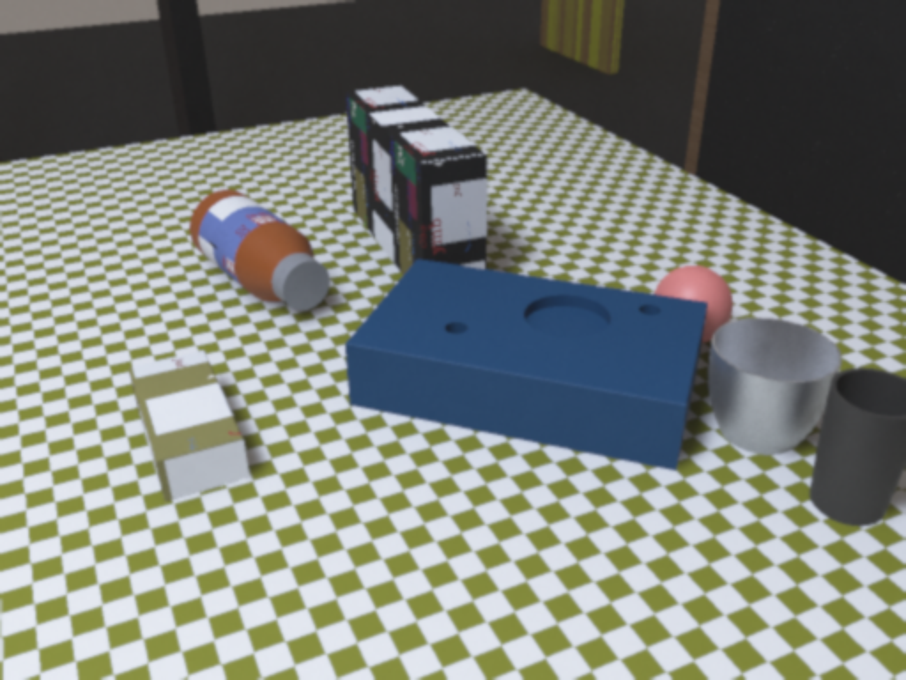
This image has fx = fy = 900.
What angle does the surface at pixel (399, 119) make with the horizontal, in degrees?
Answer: 0°
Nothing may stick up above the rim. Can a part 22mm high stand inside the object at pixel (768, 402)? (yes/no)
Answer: yes
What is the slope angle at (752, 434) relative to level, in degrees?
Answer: 72°
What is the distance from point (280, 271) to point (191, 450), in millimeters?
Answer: 148mm
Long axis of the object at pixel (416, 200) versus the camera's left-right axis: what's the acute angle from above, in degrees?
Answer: 69°
